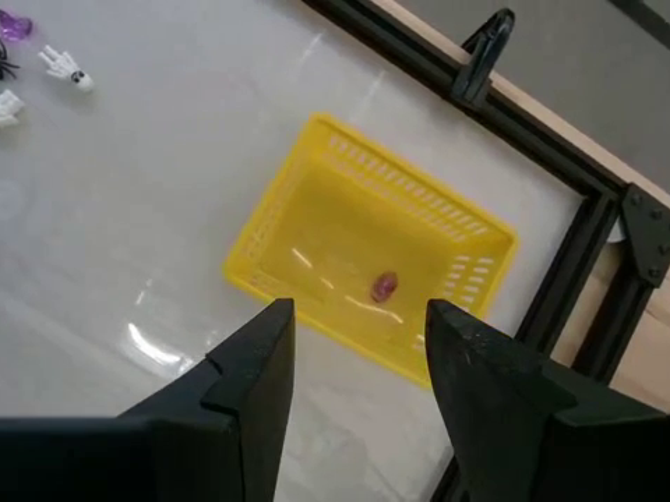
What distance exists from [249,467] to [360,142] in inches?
9.08

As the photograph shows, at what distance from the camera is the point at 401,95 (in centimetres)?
34.1

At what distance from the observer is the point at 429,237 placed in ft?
1.089

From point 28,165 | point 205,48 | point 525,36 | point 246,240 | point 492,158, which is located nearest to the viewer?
point 246,240

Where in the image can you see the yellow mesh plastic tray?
[365, 265]

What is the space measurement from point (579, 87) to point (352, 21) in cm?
135.3

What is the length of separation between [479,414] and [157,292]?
261 mm

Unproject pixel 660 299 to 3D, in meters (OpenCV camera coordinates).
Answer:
(0.271, 0.040, 0.378)

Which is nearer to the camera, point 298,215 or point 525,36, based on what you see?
point 298,215

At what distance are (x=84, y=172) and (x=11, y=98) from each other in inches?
2.37

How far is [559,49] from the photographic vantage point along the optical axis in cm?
139.6

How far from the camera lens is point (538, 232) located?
1.173ft

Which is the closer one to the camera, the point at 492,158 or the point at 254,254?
the point at 254,254

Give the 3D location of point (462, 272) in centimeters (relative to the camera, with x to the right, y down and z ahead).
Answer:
(8.9, 1.5, 31.9)

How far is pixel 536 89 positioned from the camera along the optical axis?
4.506 ft

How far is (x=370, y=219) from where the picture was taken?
32.5 centimetres

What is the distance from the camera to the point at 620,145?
1426 mm

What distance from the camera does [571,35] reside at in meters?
1.408
